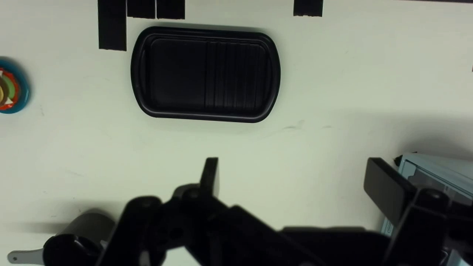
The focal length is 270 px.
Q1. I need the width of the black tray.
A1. roughly 15.4 cm

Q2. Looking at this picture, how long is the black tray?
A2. roughly 25.7 cm

